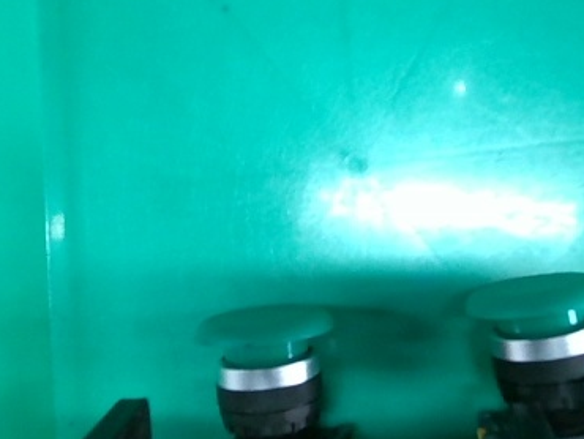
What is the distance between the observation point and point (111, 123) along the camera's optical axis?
21.3cm

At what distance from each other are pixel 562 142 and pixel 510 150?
16mm

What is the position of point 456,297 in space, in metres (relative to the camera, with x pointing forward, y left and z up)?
(0.184, -0.051, -0.024)

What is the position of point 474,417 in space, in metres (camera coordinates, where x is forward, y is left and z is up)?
(0.180, -0.055, -0.060)

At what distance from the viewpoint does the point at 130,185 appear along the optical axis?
21.0 cm

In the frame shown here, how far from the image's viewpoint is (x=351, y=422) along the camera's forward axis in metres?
0.190

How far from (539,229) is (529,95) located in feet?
0.138

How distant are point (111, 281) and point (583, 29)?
0.563 feet

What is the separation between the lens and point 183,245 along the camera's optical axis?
205 millimetres

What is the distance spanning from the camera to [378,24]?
7.64 inches

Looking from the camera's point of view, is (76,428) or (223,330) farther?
(76,428)

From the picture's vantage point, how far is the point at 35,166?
212 mm

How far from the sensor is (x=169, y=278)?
0.205 m

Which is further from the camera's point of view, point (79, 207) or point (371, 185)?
point (79, 207)

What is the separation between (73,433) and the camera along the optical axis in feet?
0.683

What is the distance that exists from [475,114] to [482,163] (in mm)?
16

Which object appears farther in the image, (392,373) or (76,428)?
(76,428)

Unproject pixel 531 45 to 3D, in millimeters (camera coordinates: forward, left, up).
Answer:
(182, -75, 55)

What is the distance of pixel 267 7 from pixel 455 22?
62mm

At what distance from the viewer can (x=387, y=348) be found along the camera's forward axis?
188 mm
